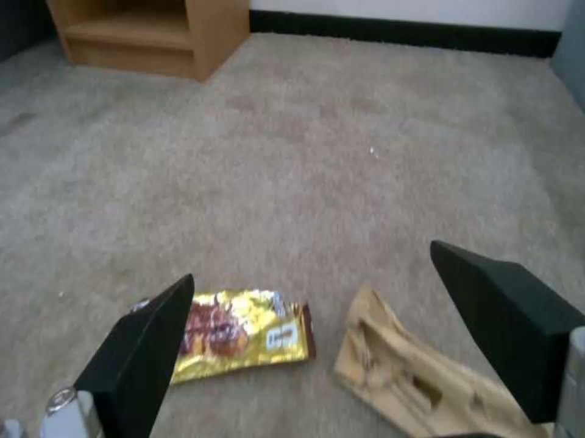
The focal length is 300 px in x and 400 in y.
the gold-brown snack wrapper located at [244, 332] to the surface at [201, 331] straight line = 4.2 cm.
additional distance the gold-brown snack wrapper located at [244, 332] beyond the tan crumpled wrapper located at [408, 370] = 4.9 cm.
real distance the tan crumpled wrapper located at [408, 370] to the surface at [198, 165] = 38.1 cm.
